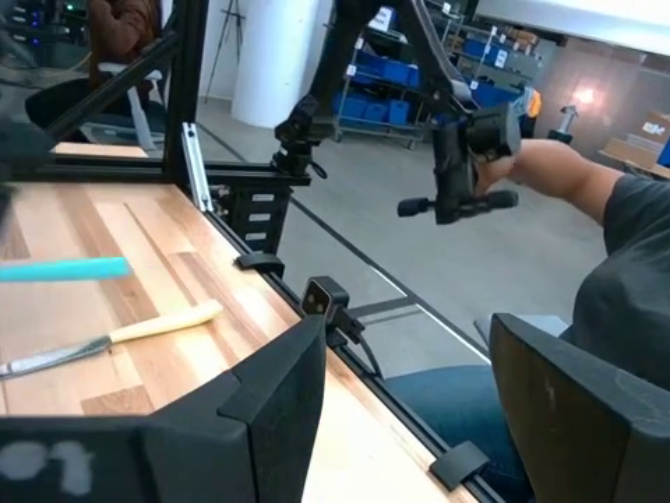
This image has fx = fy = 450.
Question: depth of the spot at pixel <60, 302>
A rough figure will do. Say it as you would aloud.
Answer: Forty-six centimetres

Question: What's the camera's distance to the spot at pixel <455, 23>? A rough figure will do. Say it as you would aloud.
Answer: Four hundred forty-nine centimetres

Question: Answer this for the image: the spot at pixel <64, 410> closer to the camera than the spot at pixel <194, 324>?
Answer: Yep

Question: Looking at this photo, what's the depth of the spot at pixel <25, 256>? A rough figure will do. Say it as you would aloud.
Answer: Fifty-one centimetres

Question: Looking at this photo, is the spot at pixel <438, 341> farther from the camera than the spot at pixel <251, 383>?
Answer: Yep

Question: How far off is the spot at pixel <60, 302> from the spot at pixel <194, 324>? A rough figure will do. Say it as you would aloud.
Answer: Thirteen centimetres

Question: How far are the spot at pixel <25, 256> and the spot at pixel <438, 341> from each other? A rough figure will do. Say it as you would aloud.
Answer: One hundred eighty-four centimetres

